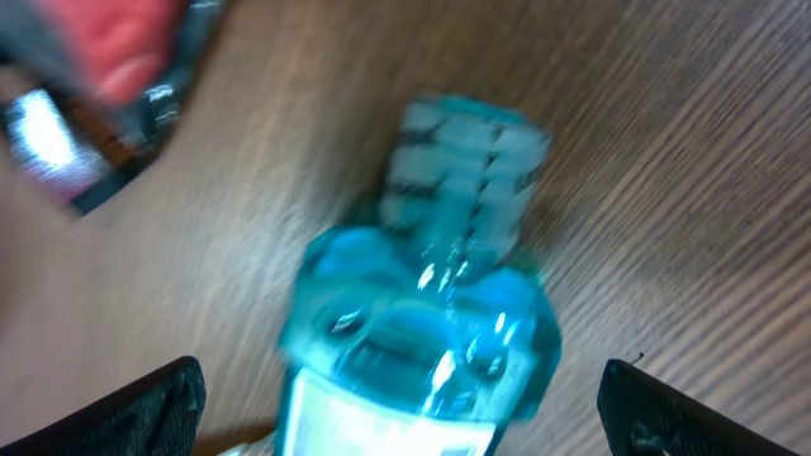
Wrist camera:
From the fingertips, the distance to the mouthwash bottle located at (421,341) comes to 1 cm.
